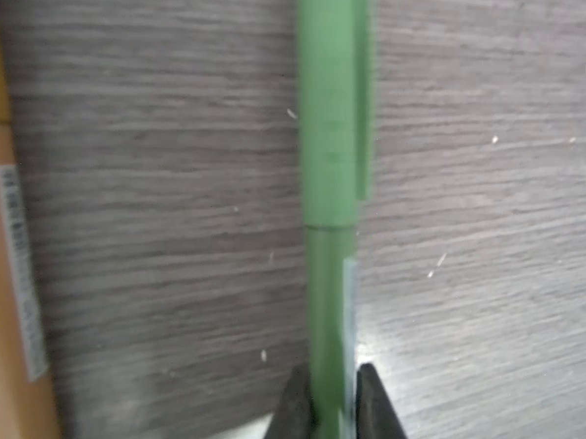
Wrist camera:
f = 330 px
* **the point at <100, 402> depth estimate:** 9.1 cm
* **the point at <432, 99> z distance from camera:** 9.1 cm
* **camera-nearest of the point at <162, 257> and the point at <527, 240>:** The point at <162, 257>
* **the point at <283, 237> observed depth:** 9.2 cm
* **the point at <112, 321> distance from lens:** 8.8 cm
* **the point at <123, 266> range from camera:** 8.6 cm
